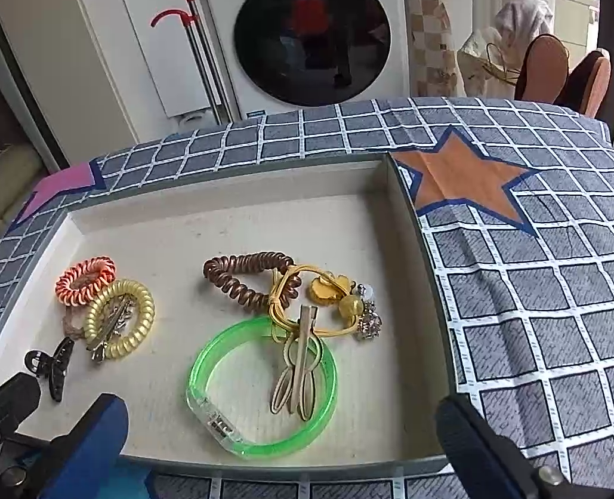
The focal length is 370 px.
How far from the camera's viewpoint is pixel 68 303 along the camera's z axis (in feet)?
0.736

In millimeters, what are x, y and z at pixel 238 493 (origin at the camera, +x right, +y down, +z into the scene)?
(-31, 112, 141)

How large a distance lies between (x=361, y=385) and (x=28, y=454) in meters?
0.214

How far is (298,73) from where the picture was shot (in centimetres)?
111.8

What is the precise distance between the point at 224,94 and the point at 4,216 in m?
0.763

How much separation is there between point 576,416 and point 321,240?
0.196 meters

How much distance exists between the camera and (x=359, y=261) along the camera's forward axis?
234 mm

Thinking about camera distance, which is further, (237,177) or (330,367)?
(237,177)

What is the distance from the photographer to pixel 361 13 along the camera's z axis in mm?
980

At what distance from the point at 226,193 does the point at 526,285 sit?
0.747 feet

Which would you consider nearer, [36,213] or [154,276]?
[154,276]

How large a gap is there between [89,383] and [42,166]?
3.683 feet

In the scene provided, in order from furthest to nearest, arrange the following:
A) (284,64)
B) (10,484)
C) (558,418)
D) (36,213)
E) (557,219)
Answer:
(284,64), (36,213), (557,219), (558,418), (10,484)

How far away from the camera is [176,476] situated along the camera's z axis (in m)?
0.149

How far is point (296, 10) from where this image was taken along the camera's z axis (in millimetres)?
967

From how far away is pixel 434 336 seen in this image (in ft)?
0.533

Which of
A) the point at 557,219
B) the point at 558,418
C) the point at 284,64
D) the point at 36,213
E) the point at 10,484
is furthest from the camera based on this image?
the point at 284,64

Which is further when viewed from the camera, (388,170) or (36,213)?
(36,213)

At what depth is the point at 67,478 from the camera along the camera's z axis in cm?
5.7

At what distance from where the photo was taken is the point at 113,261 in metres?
0.250

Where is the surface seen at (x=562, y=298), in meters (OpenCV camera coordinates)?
(0.163, 0.025, 0.191)

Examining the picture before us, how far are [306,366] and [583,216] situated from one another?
251mm

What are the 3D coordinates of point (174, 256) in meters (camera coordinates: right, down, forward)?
(-0.098, 0.004, 0.261)
